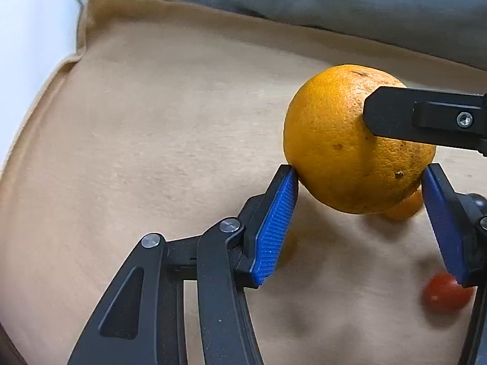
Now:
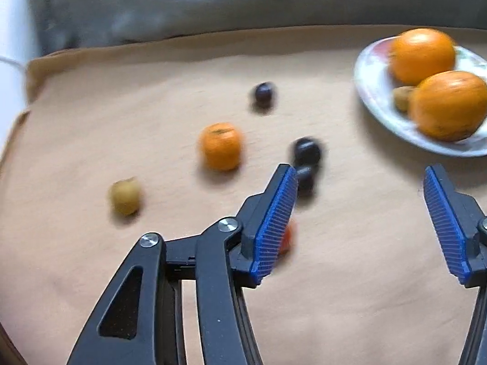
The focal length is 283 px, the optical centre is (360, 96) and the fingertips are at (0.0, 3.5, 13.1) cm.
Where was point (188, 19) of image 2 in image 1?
[348, 16]
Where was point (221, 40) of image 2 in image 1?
[370, 50]
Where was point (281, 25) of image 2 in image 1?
[437, 54]
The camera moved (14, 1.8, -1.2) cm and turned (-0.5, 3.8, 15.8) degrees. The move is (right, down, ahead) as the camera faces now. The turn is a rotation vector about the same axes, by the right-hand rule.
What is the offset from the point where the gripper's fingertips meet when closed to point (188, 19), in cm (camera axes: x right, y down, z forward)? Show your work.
Same point in image 1: (348, 16)
Lens distortion: too large to triangulate
Depth by eye ≈ 26.0 cm
Right of the camera ≈ -18.8 cm
Down from the camera ≈ -8.5 cm
Offset = (right, down, depth) − fingertips = (-18.8, -8.5, 26.0) − (0.0, 3.5, 13.1) = (-18.8, -12.0, 12.9) cm
Would the fingertips close on that exact spot? no
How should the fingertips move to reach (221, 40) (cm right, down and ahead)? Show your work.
Same point in image 1: (370, 50)
Lens distortion: too large to triangulate
Depth by eye ≈ 29.7 cm
Right of the camera ≈ -16.3 cm
Down from the camera ≈ -6.6 cm
Offset = (right, down, depth) − fingertips = (-16.3, -6.6, 29.7) − (0.0, 3.5, 13.1) = (-16.3, -10.1, 16.6) cm
Would the fingertips close on that exact spot? no
